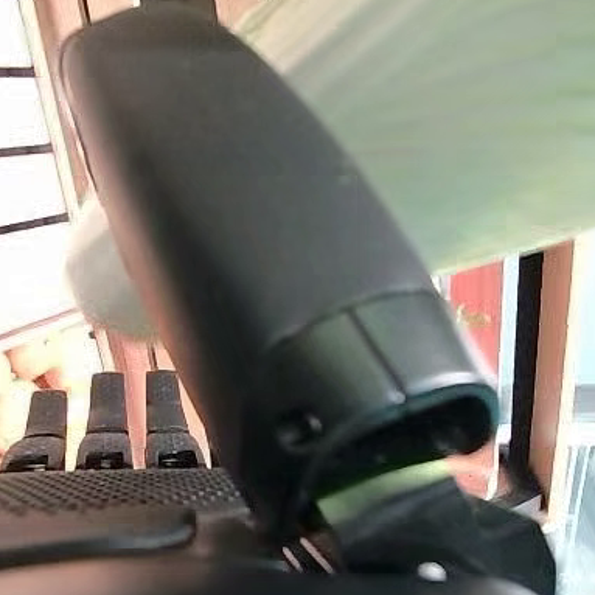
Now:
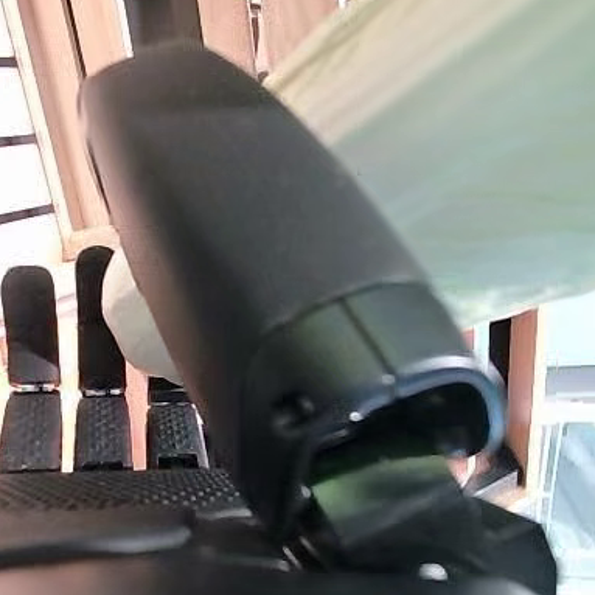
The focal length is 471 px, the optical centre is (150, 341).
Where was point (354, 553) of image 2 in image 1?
on the gripper
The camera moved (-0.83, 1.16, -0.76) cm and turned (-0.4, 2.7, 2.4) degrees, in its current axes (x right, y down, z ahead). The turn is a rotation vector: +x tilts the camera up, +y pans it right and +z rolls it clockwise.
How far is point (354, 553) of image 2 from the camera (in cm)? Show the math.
Match in image 1: it moves with the camera, so can't triangulate
Depth ≈ 5.5 cm
